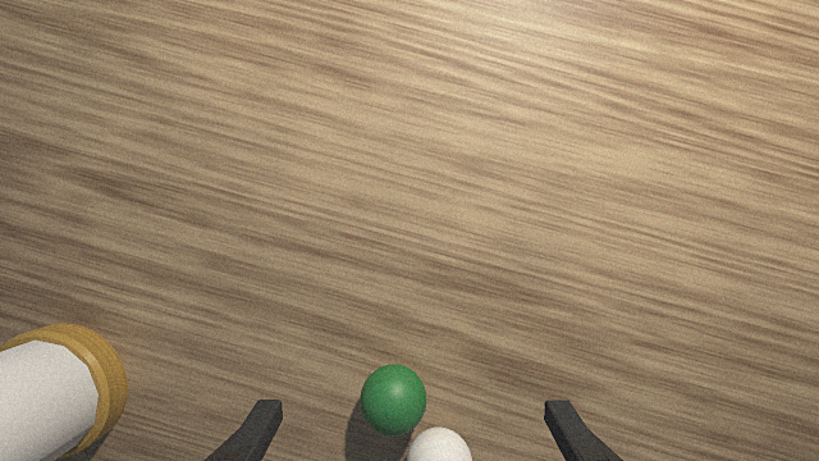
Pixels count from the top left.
Would the gripper have to move left or right to meet the point at column 692, row 44? Tell me briefly.
It's right for the point at column 692, row 44.

What's the horizontal offset of the ball @ column 393, row 400 from the tool tip in this view? Tell me briefly.
For the ball @ column 393, row 400: 11 millimetres left.

teleop check: sideways distance from claw to the point at column 614, row 136? Tell me briefly.
Roughly 132 millimetres right.

Does the point at column 137, row 434 lie on the left-hand or right-hand side of the gripper? Tell me briefly.
It's left for the point at column 137, row 434.

How far away along the pointing direction is the ball @ column 393, row 400 from the gripper fingertips? Tell me briefly.
I'd say 112 millimetres.

In the wrist camera, up or down from the end effector centerline, how far is the point at column 614, row 136? Tell me briefly.
93 millimetres up in the tool frame.

Looking at this photo, what's the depth of the point at column 614, row 136? Tell me briefly.
Roughly 269 millimetres.

Please report the up or down distance, in the wrist camera image, between the gripper's pointing line and the point at column 137, row 434. Tell me briefly.
118 millimetres down.

